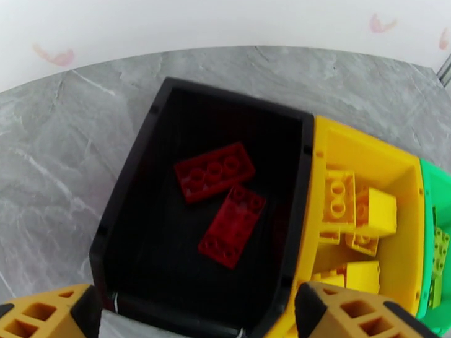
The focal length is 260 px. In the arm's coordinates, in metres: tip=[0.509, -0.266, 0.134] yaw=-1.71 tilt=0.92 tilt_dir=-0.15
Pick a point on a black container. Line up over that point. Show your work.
Black container: pixel (138, 175)
Going straight down, the gripper lands at: (198, 291)
Offset right in the image: about -0.041 m
Offset up in the image: about 0.074 m
Image right, in the arm's axes = (cos(yaw), sin(yaw)) = (cos(-1.71), sin(-1.71)) = (-0.139, -0.990)
Image up, in the arm's axes = (-sin(yaw), cos(yaw)) = (0.990, -0.139)
Move = offset right * image right + offset up * image up = -0.041 * (-0.139, -0.990) + 0.074 * (0.990, -0.139) = (0.079, 0.030) m
Target = tip + move = (0.509, -0.266) + (0.079, 0.030) = (0.588, -0.236) m
Distance to move = sqrt(0.079^2 + 0.030^2) = 0.085 m
Lined up before moving (within 0.02 m)? 0.085 >= 0.02, so no
